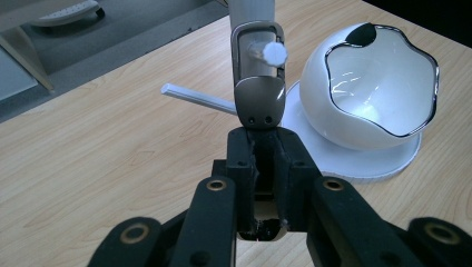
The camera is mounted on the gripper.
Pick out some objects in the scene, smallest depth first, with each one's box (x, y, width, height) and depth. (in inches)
- white stick: [161, 83, 76, 32]; 5.3 in
- white round plate: [282, 81, 139, 103]; 10.6 in
- white ceramic bowl: [299, 23, 140, 127]; 11.6 in
- white chair base: [29, 0, 76, 27]; 58.5 in

